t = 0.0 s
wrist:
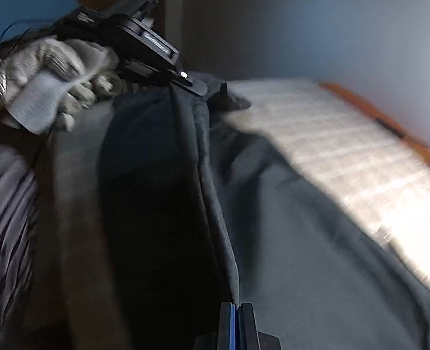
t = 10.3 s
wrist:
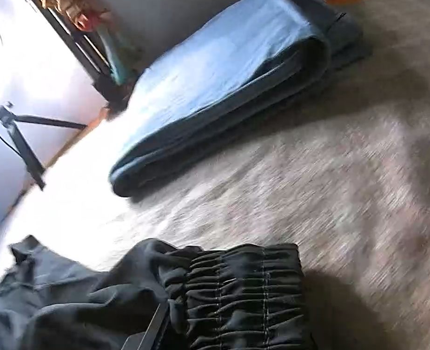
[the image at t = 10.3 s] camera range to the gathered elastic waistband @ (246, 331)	3.9 inches
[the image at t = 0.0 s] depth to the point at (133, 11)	10.2 inches
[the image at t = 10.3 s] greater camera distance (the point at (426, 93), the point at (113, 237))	The point at (113, 237)
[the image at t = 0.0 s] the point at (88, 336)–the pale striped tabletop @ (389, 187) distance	15.6 inches
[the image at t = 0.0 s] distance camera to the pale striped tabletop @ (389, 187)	13.6 inches
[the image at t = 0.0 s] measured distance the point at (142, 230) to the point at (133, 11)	9.0 inches
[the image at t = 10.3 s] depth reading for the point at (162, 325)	3.8 inches
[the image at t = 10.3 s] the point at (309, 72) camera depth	7.6 inches
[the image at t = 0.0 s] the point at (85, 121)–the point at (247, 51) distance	29.3 inches
